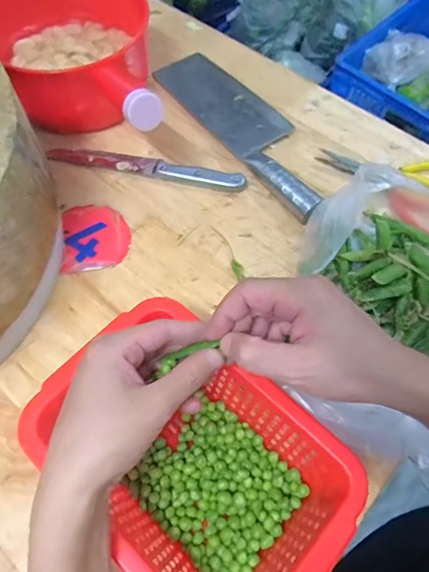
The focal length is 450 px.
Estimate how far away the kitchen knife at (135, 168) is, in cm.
53.6
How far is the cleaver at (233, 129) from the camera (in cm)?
56.9
